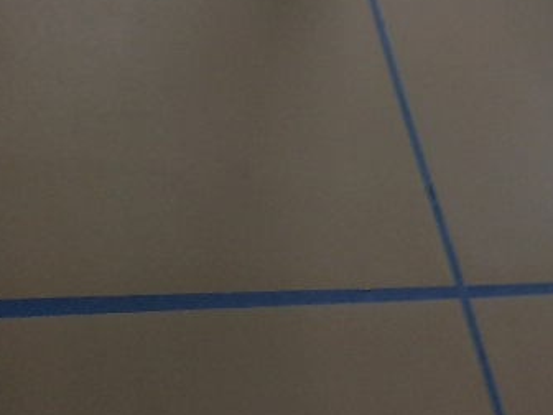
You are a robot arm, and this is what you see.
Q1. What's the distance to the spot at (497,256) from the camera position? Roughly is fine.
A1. Estimated at 25 in.

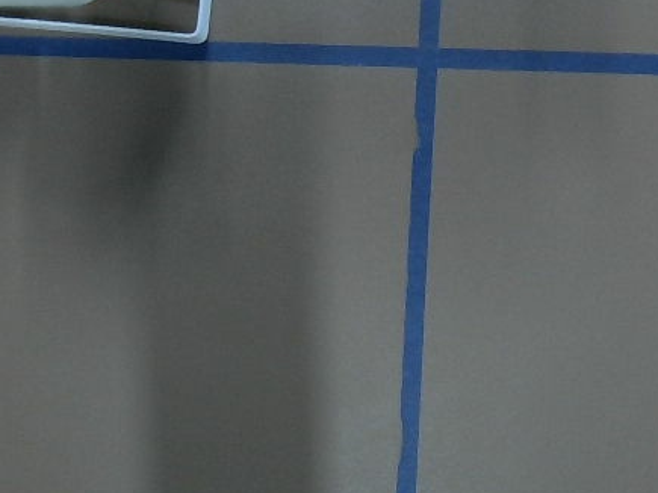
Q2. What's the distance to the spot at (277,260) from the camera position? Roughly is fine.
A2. Estimated at 14 in.

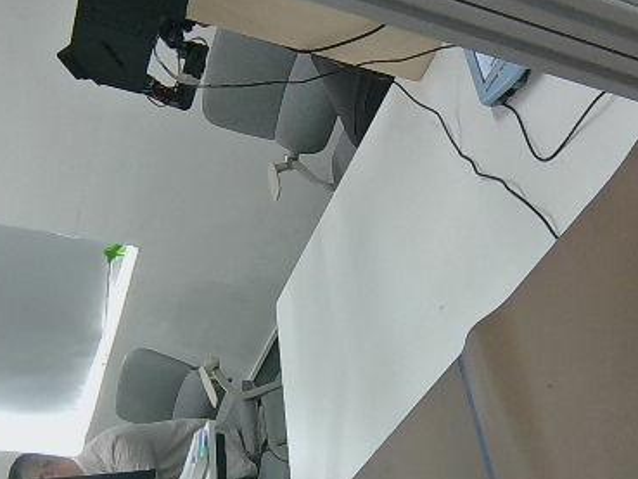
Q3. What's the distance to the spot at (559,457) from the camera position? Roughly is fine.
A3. Estimated at 27 in.

